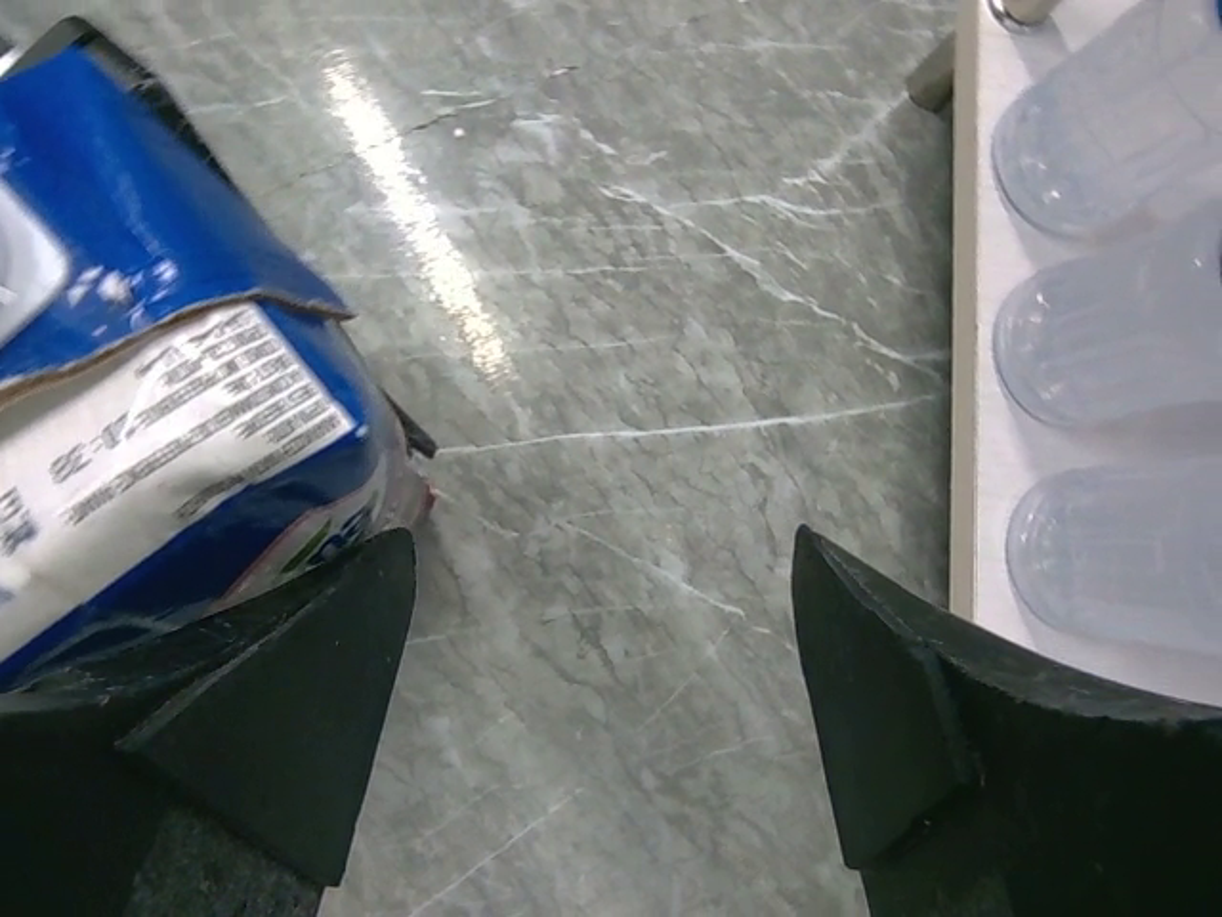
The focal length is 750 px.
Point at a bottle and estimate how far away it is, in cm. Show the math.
Position in the image: (1121, 123)
Opposite edges: (1076, 53), (1174, 178)
Size in the image = sqrt((1174 - 1076)^2 + (178 - 53)^2) = 159 px
Actual size: about 5.9 cm
Distance from the camera = focal length * actual size / size in the image = 750 * 5.9 / 159 = 27.8 cm
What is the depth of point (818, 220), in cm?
36.1
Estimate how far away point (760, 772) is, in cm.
33.0
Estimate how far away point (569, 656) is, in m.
0.32
